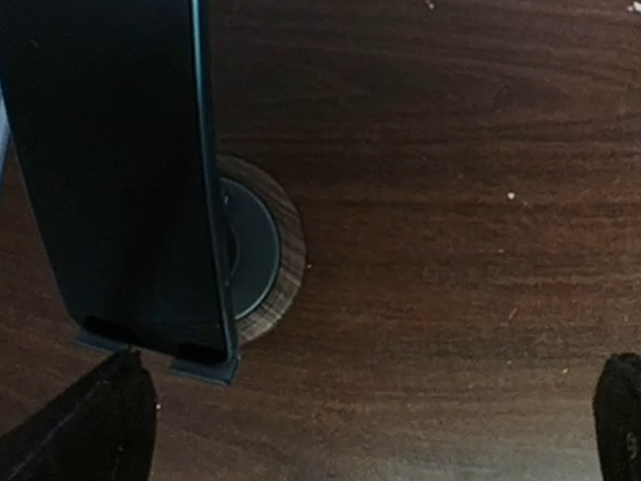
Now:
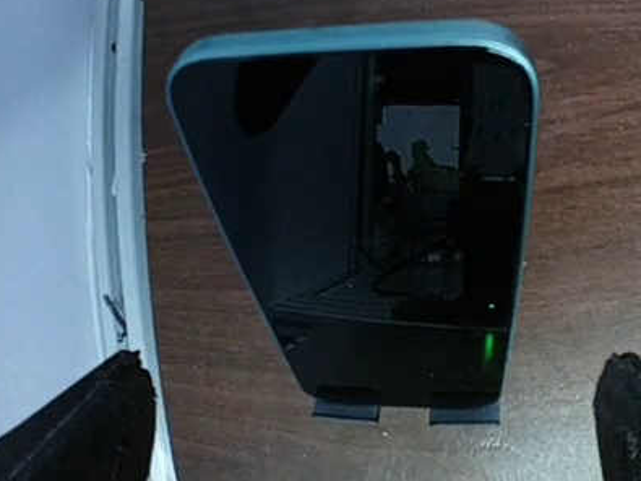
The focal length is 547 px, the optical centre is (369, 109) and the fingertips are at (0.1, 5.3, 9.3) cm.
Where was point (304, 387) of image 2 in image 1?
[73, 316]
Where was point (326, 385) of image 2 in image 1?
[93, 317]
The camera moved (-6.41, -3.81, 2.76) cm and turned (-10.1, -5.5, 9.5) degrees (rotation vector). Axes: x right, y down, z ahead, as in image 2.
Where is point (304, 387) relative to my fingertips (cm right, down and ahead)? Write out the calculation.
Match in image 1: (73, 316)
Lens distortion: too large to triangulate
Estimated depth: about 17.6 cm
Right of the camera: about -2.3 cm
Down from the camera: about 9.8 cm
From the fingertips = (right, down, depth) - fingertips = (-2.3, 9.8, 17.6) - (0.1, 5.3, 9.3) = (-2.4, 4.5, 8.3) cm
Between the fingers? no
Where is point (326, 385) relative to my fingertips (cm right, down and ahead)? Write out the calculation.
Match in image 1: (93, 317)
Lens distortion: significant, but it mostly cancels in the depth
Without the rotation = (93, 317) rotated by (10.1, 5.5, -9.5) degrees = (195, 241)
Shift in y = 241 - 385 = -144 px
Pixels from centre = 241 - 109 = 132 px
Depth = (focal length * move down - pixels from centre * move ahead) / shift = (547 * (-3.81) - 132 * 2.76) / (-144) = (-2084.07 - 364.32) / (-144) = -2448.39 / (-144) = 17.0 cm
Right of the camera: about -1.4 cm
Down from the camera: about 9.4 cm
From the fingertips = (right, down, depth) - fingertips = (-1.4, 9.4, 17.0) - (0.1, 5.3, 9.3) = (-1.5, 4.1, 7.7) cm
Between the fingers? no
